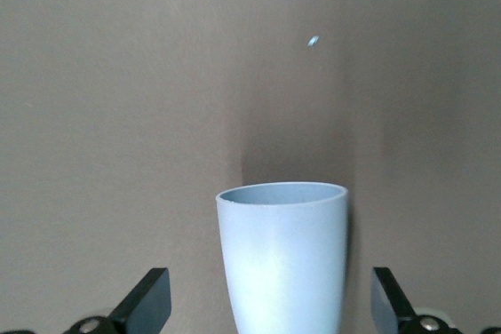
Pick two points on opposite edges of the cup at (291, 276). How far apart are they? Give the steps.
Real size ~ 6.6 cm
Endpoints: (226, 276), (344, 276)
Size in pixels = 344 - 226 = 118 px
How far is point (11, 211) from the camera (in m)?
0.243
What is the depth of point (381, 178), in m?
0.253
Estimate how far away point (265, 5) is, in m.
0.255
